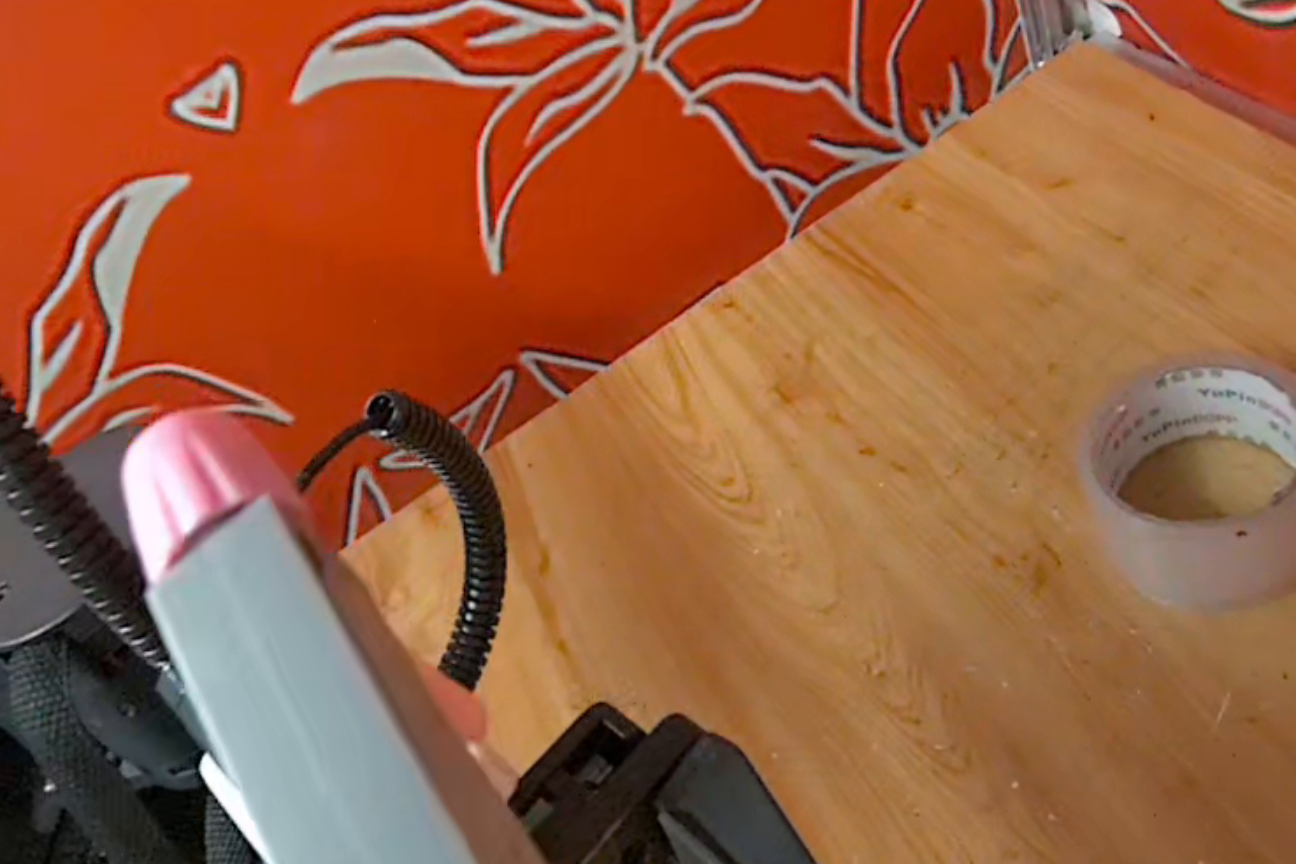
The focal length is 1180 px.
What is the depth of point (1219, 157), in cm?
63.6
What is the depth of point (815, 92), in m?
0.78
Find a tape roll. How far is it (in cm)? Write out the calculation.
Location: (1231, 561)
Opposite edges: (1178, 360), (1254, 603)
Apparent size = sqrt((1254 - 1178)**2 + (603 - 360)**2) = 255 px
True size ~ 10.2 cm
Depth = focal length * true size / apparent size = 1180 * 10.2 / 255 = 47.2 cm
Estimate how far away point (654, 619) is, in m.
0.62
